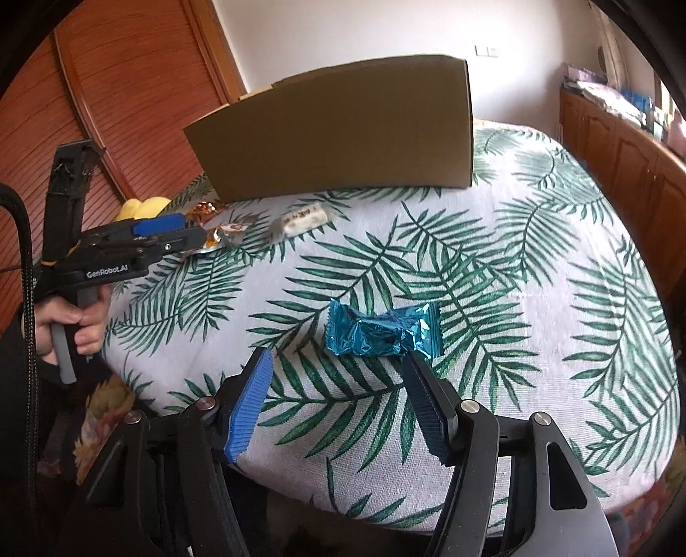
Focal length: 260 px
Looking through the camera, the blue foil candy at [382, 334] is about 5.0 in away.
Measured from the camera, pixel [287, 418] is 4.9 in away.
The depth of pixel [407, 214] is 8.3 in.
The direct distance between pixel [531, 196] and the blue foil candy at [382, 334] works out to 8.0 in.
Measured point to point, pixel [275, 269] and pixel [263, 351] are 4.2 in apart.
